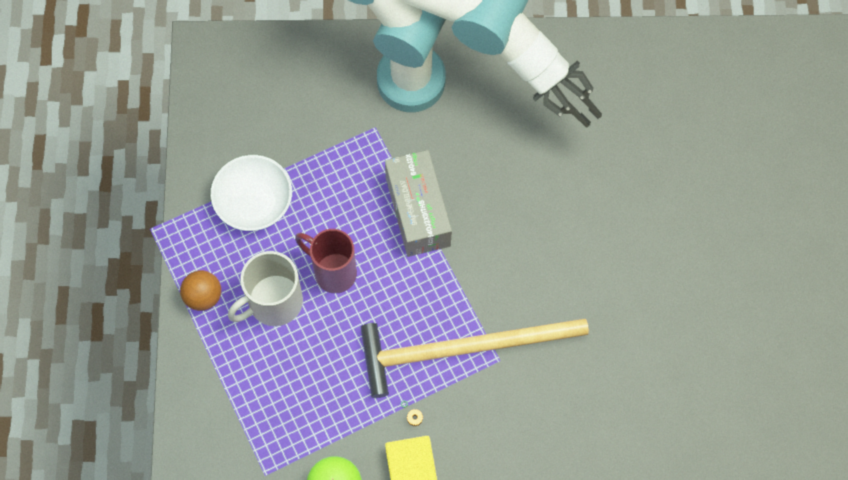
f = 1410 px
Input: 0.13 metres wide hole, the box at x=418, y=203 pass or not
Return a boolean.
Output: True
Input: What distance is there between the box at x=418, y=203 and the bowl at x=251, y=192 in meters?
Output: Approximately 0.3 metres
